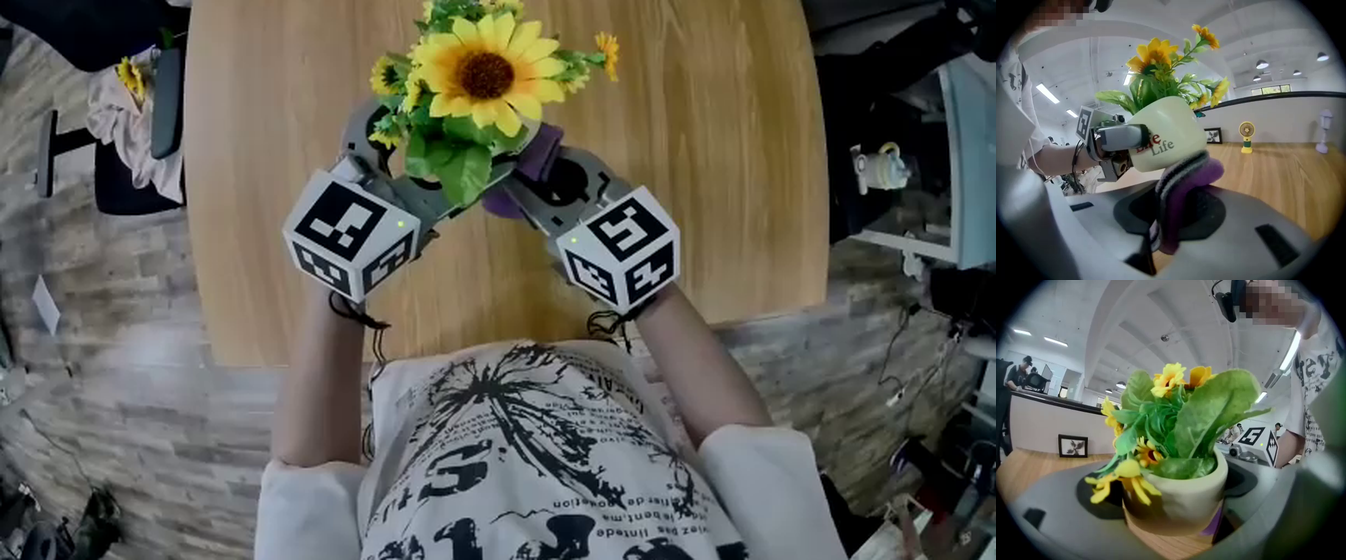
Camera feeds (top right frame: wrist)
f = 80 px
(1) Camera distance of point (1227, 74)?
Solution: 286.4 centimetres
(2) Please identify which of point (1232, 124) and point (1215, 129) is nearest the camera.
Solution: point (1232, 124)
(3) Looking at this photo, what's the depth of point (1110, 180)?
Solution: 13.8 centimetres
